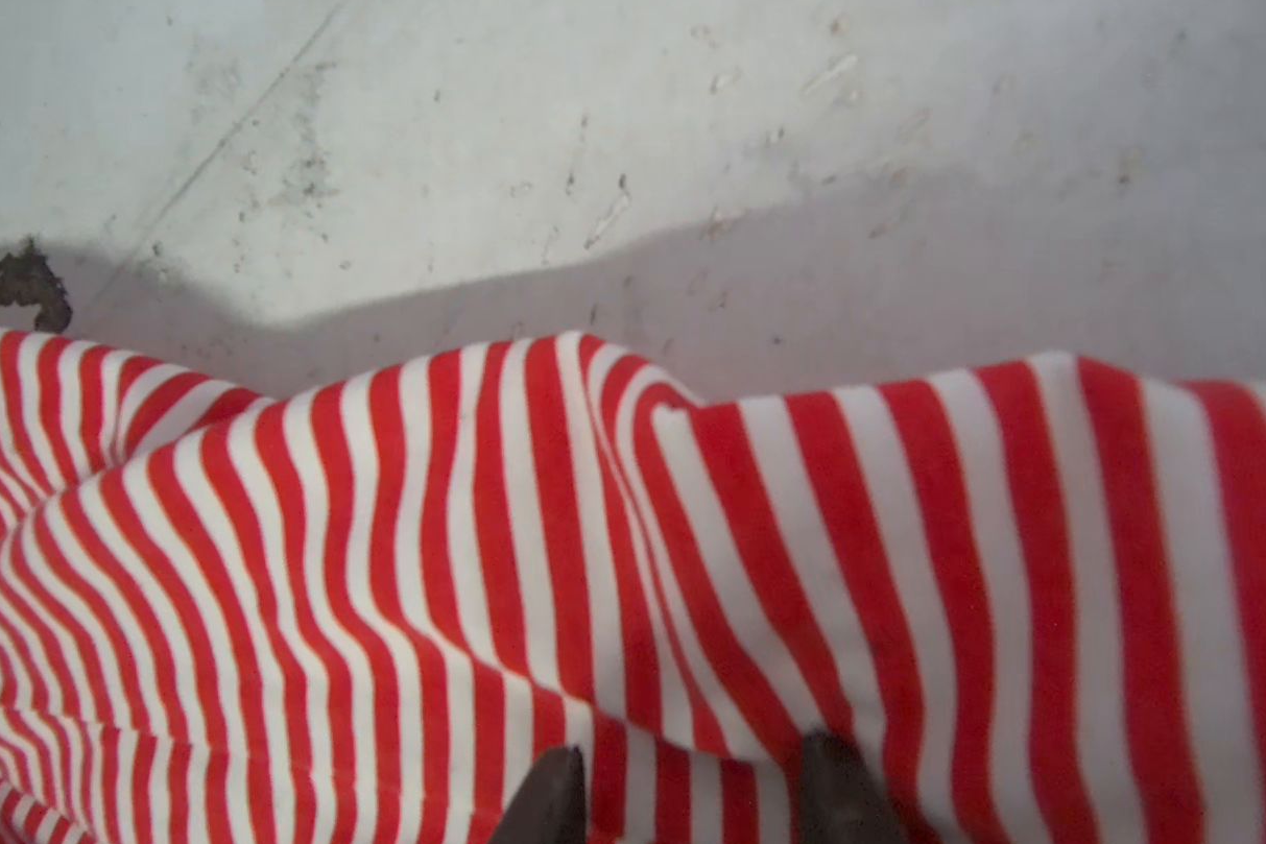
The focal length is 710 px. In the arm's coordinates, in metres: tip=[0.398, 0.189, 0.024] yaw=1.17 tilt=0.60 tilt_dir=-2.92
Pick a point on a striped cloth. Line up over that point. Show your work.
Striped cloth: pixel (152, 652)
Where the gripper would land: (679, 780)
Gap right in the image ~ -0.098 m
Gap up in the image ~ 0.005 m
Image right, in the arm's axes = (cos(yaw), sin(yaw)) = (cos(1.17), sin(1.17)) = (0.390, 0.921)
Image up, in the arm's axes = (-sin(yaw), cos(yaw)) = (-0.921, 0.390)
Move = gap right * image right + gap up * image up = -0.098 * (0.390, 0.921) + 0.005 * (-0.921, 0.390) = (-0.043, -0.088) m
Target = tip + move = (0.398, 0.189) + (-0.043, -0.088) = (0.355, 0.101) m
Distance to move = sqrt((-0.043)**2 + (-0.088)**2) = 0.098 m
Lined up already (within 0.02 m)? 0.098 >= 0.02, so no
